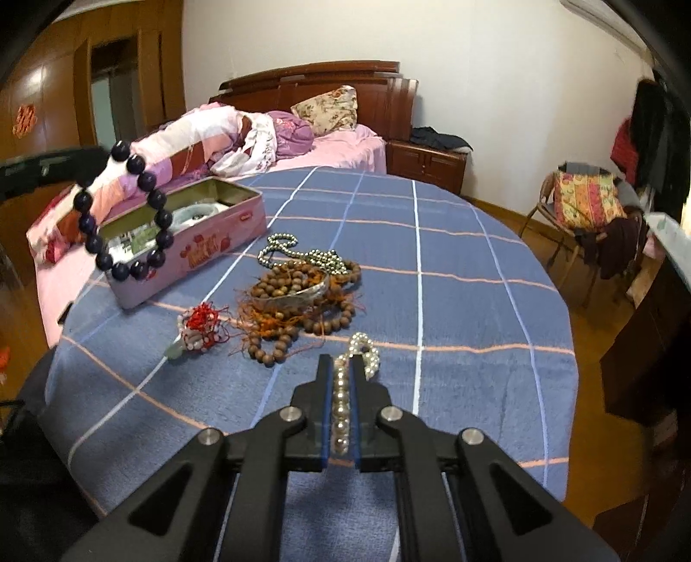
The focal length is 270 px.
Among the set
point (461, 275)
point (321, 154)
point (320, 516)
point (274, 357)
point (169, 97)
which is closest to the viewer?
point (320, 516)

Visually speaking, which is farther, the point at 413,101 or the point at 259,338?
the point at 413,101

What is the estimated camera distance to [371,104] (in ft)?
4.901

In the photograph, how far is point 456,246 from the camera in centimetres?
27.9

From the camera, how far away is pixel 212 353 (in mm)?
179

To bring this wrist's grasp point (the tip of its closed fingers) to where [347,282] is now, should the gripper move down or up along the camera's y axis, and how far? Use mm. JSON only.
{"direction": "up", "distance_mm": 48}

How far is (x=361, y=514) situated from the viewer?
3.81 inches

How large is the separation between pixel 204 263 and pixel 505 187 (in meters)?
2.151

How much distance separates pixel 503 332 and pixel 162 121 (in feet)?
11.581

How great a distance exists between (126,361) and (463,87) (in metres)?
2.189

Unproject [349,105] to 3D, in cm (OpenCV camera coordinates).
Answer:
(8.7, -130.7, 147.9)

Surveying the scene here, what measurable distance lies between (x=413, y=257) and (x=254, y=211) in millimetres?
185

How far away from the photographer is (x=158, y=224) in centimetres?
14.7

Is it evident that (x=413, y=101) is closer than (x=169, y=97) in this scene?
Yes

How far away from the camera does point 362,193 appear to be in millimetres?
385

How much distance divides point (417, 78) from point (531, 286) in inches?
78.87

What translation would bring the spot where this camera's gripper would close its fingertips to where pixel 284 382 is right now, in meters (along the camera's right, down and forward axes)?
(-0.035, 0.020, 0.035)

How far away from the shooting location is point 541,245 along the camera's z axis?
145.3 centimetres

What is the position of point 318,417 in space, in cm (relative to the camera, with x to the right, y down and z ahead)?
(-0.6, 3.8, 7.7)

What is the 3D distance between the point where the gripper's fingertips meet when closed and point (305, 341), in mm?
66

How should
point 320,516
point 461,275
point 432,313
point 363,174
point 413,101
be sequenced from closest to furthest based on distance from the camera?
point 320,516, point 432,313, point 461,275, point 363,174, point 413,101

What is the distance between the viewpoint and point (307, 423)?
2.93 inches

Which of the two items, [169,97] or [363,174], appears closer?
[363,174]

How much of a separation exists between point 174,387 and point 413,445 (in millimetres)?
166

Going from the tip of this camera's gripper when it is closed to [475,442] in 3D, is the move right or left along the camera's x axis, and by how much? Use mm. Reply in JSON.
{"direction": "right", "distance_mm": 38}

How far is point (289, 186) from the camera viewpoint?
0.409 metres

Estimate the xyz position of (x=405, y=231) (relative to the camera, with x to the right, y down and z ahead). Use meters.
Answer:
(0.081, -0.076, 0.302)
